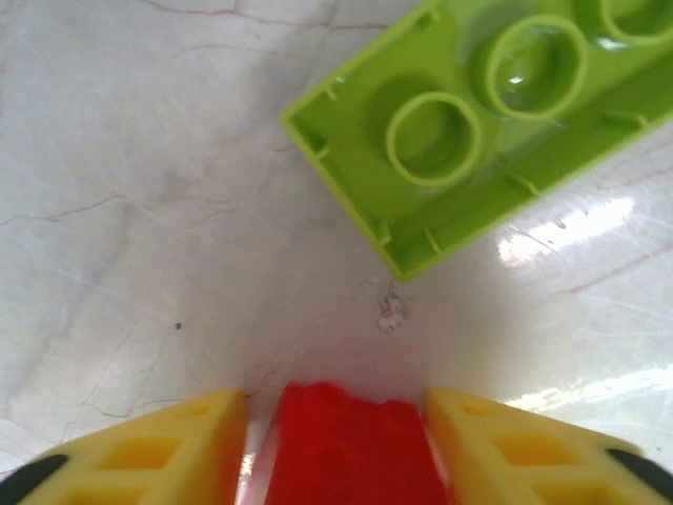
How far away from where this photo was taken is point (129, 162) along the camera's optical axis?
74 millimetres

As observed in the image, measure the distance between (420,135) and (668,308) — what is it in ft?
0.206

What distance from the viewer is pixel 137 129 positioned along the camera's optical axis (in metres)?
0.071

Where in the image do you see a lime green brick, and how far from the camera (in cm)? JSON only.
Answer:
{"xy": [473, 116], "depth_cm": 5.7}

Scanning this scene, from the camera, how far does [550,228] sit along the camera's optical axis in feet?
0.248

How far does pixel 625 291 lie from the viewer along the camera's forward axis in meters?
0.080

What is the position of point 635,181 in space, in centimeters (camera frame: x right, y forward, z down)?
(5.4, 7.2, -1.3)

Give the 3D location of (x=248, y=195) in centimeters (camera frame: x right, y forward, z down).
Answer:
(-1.5, 7.5, -1.1)

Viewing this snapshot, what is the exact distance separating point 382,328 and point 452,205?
0.031 meters

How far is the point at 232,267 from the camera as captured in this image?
0.265ft

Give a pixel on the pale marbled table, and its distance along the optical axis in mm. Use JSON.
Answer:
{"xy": [147, 210], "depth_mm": 77}

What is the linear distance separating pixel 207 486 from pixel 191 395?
0.094ft

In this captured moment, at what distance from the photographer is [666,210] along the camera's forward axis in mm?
74

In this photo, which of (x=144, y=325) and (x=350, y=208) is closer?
(x=350, y=208)

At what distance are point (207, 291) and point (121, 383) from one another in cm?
3.3

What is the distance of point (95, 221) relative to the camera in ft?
0.256

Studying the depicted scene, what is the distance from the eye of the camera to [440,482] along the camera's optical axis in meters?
0.076

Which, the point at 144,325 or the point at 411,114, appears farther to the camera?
the point at 144,325
